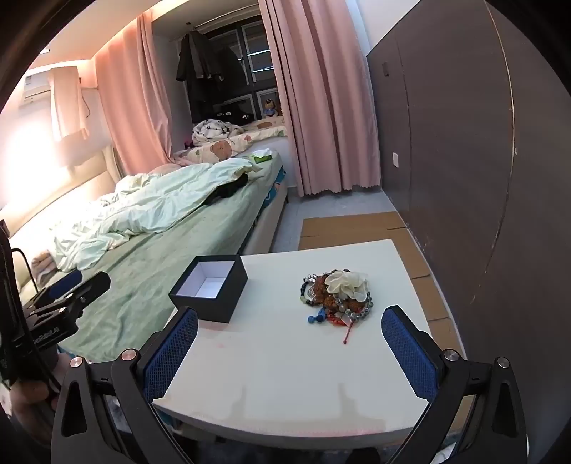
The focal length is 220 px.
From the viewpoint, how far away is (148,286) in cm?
46.9

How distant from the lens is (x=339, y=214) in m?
1.546

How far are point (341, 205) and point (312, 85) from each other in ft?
3.186

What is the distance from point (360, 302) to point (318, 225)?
47.08 inches

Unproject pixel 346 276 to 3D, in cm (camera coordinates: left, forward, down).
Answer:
(-8.0, 29.5, 4.2)

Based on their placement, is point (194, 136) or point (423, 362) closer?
point (423, 362)

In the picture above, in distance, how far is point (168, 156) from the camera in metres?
1.726

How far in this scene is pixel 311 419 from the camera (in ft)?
0.629

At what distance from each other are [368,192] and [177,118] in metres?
2.122

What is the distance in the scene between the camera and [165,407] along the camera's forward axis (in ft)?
0.692

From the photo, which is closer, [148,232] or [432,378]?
[432,378]

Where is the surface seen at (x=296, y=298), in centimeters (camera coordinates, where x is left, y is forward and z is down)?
(-1.2, 36.5, 8.9)

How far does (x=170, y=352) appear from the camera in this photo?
0.073 metres

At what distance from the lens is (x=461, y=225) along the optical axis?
1.986 feet

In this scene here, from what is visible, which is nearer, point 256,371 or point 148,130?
point 256,371

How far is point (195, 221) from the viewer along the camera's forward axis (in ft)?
2.501

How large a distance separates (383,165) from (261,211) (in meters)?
1.130
